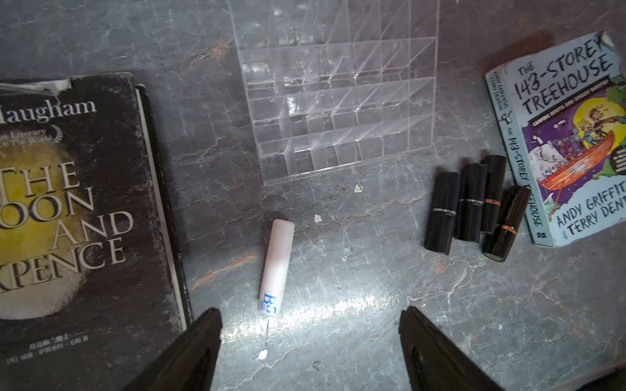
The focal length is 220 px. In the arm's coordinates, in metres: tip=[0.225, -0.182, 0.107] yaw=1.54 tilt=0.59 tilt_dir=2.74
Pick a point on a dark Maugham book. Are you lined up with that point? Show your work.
Dark Maugham book: pixel (67, 202)
Going straight down, the gripper lands at: (285, 270)
Offset right in the image ≈ -0.143 m
Offset up in the image ≈ 0.050 m
Image right, in the arm's axes = (cos(yaw), sin(yaw)) = (cos(1.54), sin(1.54)) = (0.031, 1.000)
Image up, in the arm's axes = (-sin(yaw), cos(yaw)) = (-1.000, 0.031)
Move = offset right · image right + offset up · image up = -0.143 · (0.031, 1.000) + 0.050 · (-1.000, 0.031) = (-0.054, -0.141) m
New position = tip + move = (0.225, -0.182) + (-0.054, -0.141) = (0.171, -0.323) m
Distance to move = √((-0.054)² + (-0.141)²) = 0.151 m
Lined up (within 0.02 m)? 0.151 ≥ 0.02, so no
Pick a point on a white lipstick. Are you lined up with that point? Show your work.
White lipstick: pixel (276, 267)
Going straight down, the gripper lands at: (285, 270)
Offset right in the image ≈ -0.007 m
Offset up in the image ≈ 0.003 m
Image right, in the arm's axes = (cos(yaw), sin(yaw)) = (cos(1.54), sin(1.54)) = (0.031, 1.000)
Image up, in the arm's axes = (-sin(yaw), cos(yaw)) = (-1.000, 0.031)
Move = offset right · image right + offset up · image up = -0.007 · (0.031, 1.000) + 0.003 · (-1.000, 0.031) = (-0.003, -0.007) m
New position = tip + move = (0.225, -0.182) + (-0.003, -0.007) = (0.222, -0.189) m
Distance to move = √((-0.003)² + (-0.007)²) = 0.008 m
Lined up (within 0.02 m)? 0.008 < 0.02, so yes
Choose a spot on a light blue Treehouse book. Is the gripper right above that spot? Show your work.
Light blue Treehouse book: pixel (569, 136)
Going straight down, the gripper lands at: (285, 270)
Offset right in the image ≈ 0.311 m
Offset up in the image ≈ 0.123 m
Image right, in the arm's axes = (cos(yaw), sin(yaw)) = (cos(1.54), sin(1.54)) = (0.031, 1.000)
Image up, in the arm's axes = (-sin(yaw), cos(yaw)) = (-1.000, 0.031)
Move = offset right · image right + offset up · image up = 0.311 · (0.031, 1.000) + 0.123 · (-1.000, 0.031) = (-0.113, 0.315) m
New position = tip + move = (0.225, -0.182) + (-0.113, 0.315) = (0.112, 0.133) m
Distance to move = √((-0.113)² + 0.315²) = 0.335 m
Lined up (within 0.02 m)? 0.335 ≥ 0.02, so no
